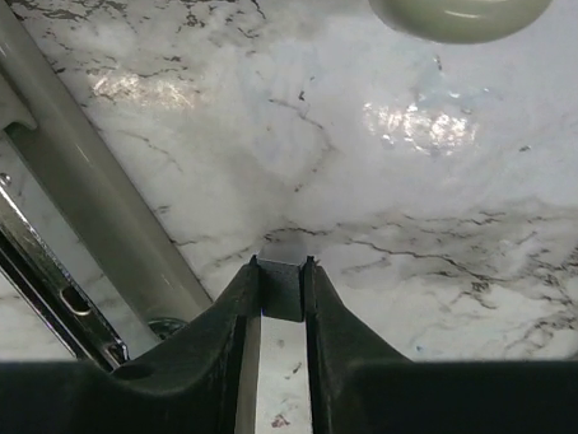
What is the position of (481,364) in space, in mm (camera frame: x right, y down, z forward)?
(13, 10, 34)

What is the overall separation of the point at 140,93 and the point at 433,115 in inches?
3.07

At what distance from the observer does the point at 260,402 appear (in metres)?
0.194

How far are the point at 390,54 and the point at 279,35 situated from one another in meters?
0.028

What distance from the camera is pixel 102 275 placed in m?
0.143

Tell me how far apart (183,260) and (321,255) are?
4.3cm

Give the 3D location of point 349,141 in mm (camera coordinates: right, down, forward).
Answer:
(17, -21, 138)

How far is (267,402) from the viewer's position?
194 millimetres

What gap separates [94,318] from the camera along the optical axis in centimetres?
13.6

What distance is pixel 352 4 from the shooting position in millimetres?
119

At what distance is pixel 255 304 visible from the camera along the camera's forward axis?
123mm

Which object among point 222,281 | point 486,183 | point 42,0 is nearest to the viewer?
point 42,0

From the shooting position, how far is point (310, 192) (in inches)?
5.76

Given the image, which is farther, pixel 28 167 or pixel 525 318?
pixel 525 318

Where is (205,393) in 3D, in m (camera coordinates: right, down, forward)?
(-0.010, 0.022, 0.063)

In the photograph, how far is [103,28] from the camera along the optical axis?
123mm

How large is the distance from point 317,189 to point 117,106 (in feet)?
0.194

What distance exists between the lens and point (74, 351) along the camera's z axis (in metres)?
0.138

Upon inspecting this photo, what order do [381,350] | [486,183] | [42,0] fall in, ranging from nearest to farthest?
[381,350], [42,0], [486,183]

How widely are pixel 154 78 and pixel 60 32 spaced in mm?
25

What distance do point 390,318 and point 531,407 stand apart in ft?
0.468

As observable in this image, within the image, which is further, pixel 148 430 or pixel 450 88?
pixel 450 88
